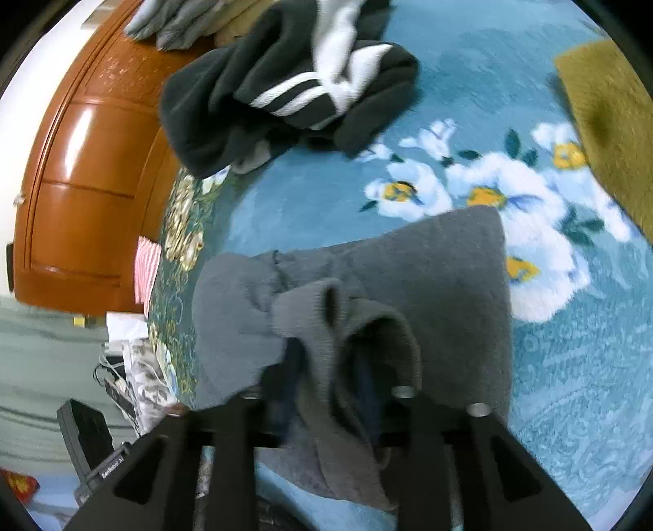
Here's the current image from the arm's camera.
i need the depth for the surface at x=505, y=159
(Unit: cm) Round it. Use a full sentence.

From the lens, the surface at x=505, y=159 is about 11 cm away.

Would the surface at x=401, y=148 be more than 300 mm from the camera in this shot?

No

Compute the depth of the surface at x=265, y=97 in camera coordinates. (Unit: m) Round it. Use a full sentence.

The range from the camera to the surface at x=265, y=97 is 0.15 m.

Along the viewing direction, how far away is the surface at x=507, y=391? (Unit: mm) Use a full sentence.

The estimated depth of the surface at x=507, y=391 from the camera is 89 mm.

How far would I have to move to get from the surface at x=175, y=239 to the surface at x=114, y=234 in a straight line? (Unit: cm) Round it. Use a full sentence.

The vector from the surface at x=175, y=239 to the surface at x=114, y=234 has a length of 30 cm.

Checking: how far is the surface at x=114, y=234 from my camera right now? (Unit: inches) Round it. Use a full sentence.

In this image, the depth of the surface at x=114, y=234 is roughly 22 in.

